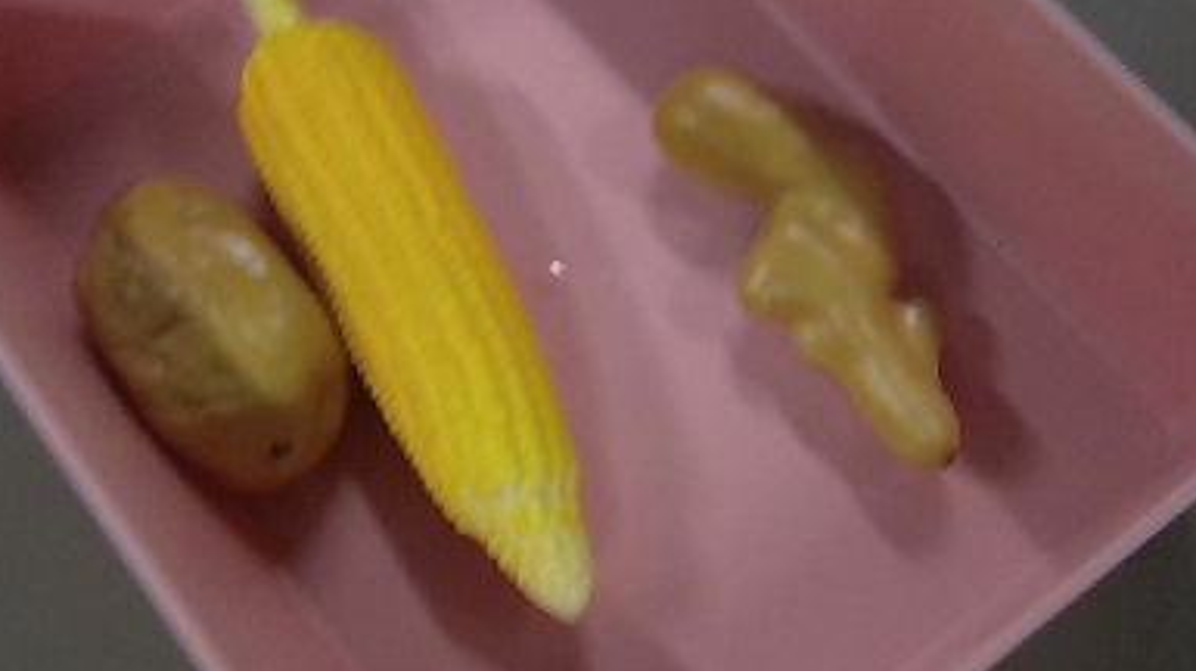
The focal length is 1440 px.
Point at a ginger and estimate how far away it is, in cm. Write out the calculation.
Location: (815, 274)
Edge pixels: (721, 69), (926, 463)
Size in the image = √((926 - 721)² + (463 - 69)²) = 444 px
True size ≈ 12.5 cm
Distance = focal length · true size / size in the image = 1440 · 12.5 / 444 = 40.5 cm
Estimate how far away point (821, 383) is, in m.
0.41
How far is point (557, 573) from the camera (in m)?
0.36
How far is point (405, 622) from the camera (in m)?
0.39
